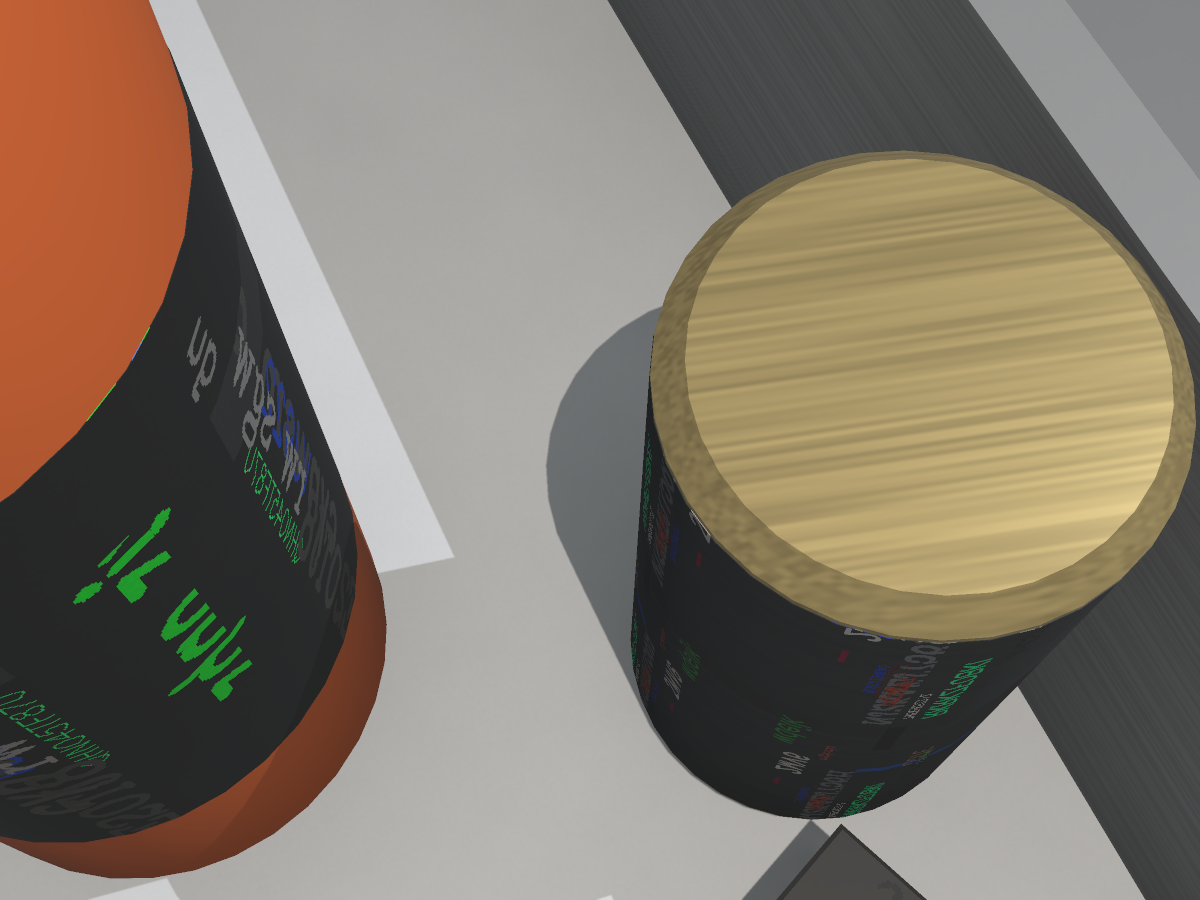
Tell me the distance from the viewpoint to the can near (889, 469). The z-distance from the camera to the can near (889, 469) is 0.177 m.
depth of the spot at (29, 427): In this image, the depth of the spot at (29, 427) is roughly 0.135 m.
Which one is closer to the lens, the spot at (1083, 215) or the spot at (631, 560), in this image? Weighing the spot at (1083, 215) against the spot at (631, 560) for camera distance, the nearer is the spot at (1083, 215).
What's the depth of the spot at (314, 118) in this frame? Seen from the camera, the spot at (314, 118) lies at a depth of 0.343 m.
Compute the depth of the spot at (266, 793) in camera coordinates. The camera's distance to the spot at (266, 793) comes out to 0.259 m.
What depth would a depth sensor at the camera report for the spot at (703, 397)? In camera coordinates, the spot at (703, 397) has a depth of 0.180 m.
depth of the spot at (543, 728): The spot at (543, 728) sits 0.288 m from the camera.
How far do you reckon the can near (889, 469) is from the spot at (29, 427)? The can near (889, 469) and the spot at (29, 427) sit about 0.094 m from each other.
